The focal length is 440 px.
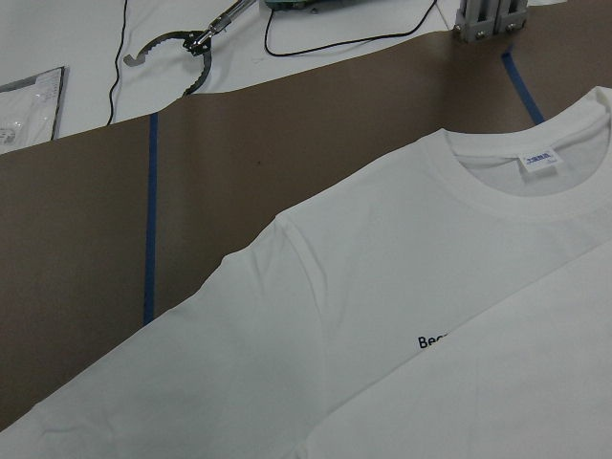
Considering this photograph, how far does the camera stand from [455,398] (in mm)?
326

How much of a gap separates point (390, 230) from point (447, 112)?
14.6 centimetres

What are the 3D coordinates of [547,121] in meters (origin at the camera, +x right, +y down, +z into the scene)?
(0.230, -0.102, 0.423)

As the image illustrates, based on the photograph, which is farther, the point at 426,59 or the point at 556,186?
the point at 426,59

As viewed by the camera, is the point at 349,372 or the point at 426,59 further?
the point at 426,59

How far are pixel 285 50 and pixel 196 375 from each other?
51.5 centimetres

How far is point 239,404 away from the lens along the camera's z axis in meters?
0.352

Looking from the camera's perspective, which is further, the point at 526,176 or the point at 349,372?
the point at 526,176

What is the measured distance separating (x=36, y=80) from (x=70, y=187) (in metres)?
0.392

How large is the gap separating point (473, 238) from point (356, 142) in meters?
0.152

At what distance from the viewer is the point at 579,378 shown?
0.317m

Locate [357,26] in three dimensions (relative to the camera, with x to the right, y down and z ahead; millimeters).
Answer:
(77, -312, 684)

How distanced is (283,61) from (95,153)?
316 mm

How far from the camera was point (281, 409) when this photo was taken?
13.54 inches

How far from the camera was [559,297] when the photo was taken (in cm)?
34.5

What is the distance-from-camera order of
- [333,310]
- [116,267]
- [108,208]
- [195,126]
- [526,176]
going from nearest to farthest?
1. [333,310]
2. [526,176]
3. [116,267]
4. [108,208]
5. [195,126]

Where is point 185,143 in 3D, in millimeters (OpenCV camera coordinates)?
(-136, -94, 491)

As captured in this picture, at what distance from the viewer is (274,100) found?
1.633 feet

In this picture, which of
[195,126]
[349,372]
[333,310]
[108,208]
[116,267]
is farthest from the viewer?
[195,126]

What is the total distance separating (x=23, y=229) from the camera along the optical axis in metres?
0.477

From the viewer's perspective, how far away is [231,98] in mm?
512

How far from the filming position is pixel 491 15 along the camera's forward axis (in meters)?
0.455

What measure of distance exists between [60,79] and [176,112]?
1.227ft
